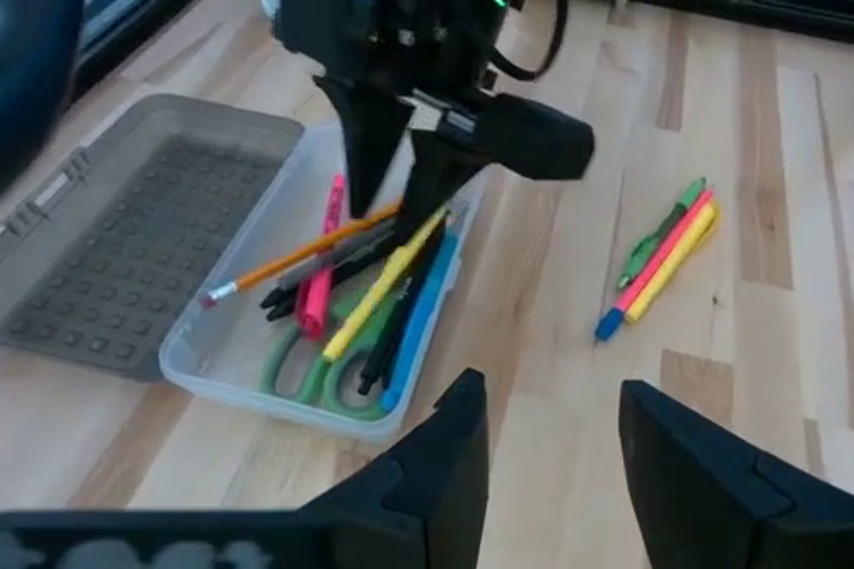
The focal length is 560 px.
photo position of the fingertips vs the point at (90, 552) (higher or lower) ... higher
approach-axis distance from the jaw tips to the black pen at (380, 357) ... 189 mm
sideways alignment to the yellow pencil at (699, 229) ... 128 mm to the right
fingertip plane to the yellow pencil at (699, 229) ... 309 mm
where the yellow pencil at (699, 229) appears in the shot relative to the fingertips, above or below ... above
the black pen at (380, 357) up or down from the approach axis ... down
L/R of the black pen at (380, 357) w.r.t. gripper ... left
